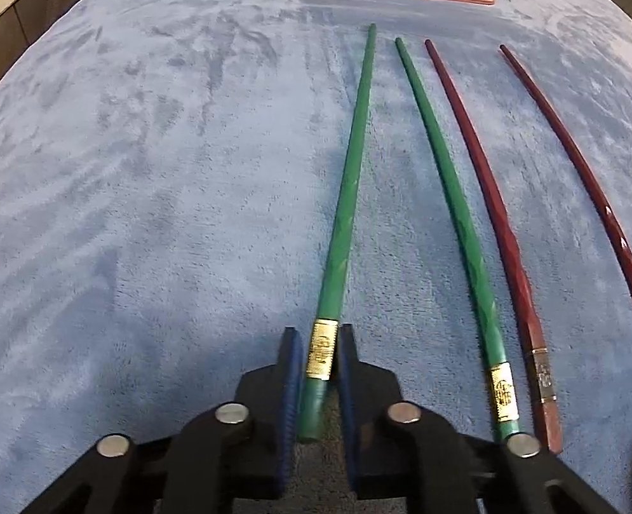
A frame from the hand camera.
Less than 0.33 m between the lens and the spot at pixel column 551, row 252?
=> Yes
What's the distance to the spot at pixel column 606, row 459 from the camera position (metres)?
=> Around 0.10 m
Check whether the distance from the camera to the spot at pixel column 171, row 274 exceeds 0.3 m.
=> No
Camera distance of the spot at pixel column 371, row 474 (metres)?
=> Around 0.07 m
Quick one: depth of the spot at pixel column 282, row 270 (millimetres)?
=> Around 138 mm
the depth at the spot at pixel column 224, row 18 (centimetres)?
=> Around 22 cm
